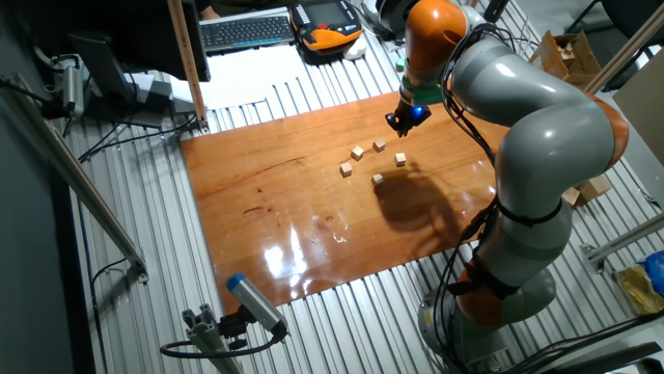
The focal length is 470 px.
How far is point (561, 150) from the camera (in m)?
0.707
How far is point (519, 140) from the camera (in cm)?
73.4
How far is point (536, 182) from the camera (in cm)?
73.1
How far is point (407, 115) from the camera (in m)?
1.248
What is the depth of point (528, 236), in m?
0.838
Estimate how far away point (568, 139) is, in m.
0.709
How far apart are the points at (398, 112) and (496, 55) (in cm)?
41.2
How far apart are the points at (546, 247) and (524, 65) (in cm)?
32.6
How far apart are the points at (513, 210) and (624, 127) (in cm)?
21.2
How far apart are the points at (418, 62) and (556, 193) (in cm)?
44.3
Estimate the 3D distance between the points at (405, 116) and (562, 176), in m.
0.582
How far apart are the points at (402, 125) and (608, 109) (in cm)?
59.8
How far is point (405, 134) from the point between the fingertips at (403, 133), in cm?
1.3
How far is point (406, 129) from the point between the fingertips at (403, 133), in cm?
3.4
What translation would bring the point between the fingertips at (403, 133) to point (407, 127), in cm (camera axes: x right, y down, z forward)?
0.6, -1.3, -3.5
